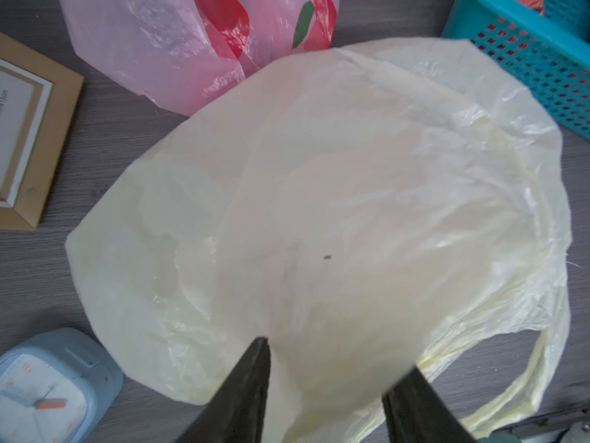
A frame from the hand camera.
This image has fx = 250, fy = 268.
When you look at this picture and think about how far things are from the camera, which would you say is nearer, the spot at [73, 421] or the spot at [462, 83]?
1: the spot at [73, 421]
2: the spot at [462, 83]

2

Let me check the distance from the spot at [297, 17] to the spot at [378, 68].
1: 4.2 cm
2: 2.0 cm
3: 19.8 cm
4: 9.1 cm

4

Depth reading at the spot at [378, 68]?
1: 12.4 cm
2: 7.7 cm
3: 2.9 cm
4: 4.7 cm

1

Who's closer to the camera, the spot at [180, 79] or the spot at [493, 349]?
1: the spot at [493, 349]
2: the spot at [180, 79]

2

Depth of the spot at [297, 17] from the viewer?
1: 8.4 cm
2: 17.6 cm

2

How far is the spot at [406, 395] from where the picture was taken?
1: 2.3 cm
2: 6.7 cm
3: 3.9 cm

2

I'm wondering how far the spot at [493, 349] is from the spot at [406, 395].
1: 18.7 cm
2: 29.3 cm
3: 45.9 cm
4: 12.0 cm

2

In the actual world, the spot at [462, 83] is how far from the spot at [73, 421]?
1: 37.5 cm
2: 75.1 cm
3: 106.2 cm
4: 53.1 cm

1

